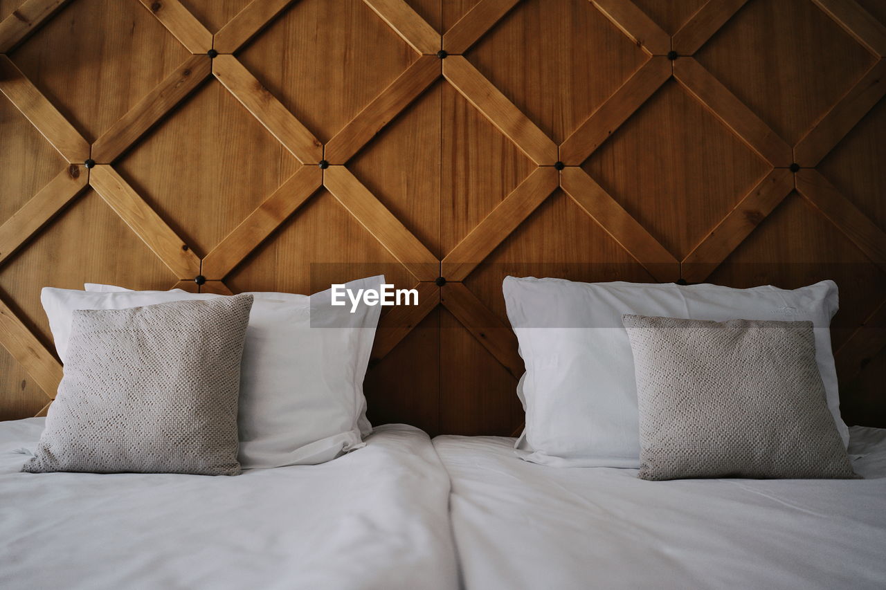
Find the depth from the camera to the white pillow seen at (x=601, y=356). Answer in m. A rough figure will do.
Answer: 1.11 m.
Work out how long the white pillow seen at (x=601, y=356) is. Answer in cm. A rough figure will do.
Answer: 67 cm.
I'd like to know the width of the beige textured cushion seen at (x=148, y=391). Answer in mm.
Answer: 452 mm.
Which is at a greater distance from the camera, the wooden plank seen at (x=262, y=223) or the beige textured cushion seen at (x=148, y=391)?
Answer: The wooden plank.
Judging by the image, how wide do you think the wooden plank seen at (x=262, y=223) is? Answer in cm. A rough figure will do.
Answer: 7 cm.
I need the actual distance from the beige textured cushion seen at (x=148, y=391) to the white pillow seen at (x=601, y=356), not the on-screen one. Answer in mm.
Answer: 830 mm.
